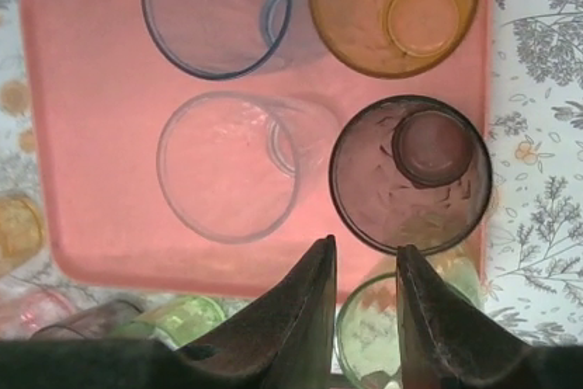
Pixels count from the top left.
Estimate how far the tray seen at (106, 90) sits to the left or right of the gripper tips.
=> 22.2 cm to the left
Please estimate how far the tray lies ahead of the gripper tips along its pointing axis.
=> 27.3 cm
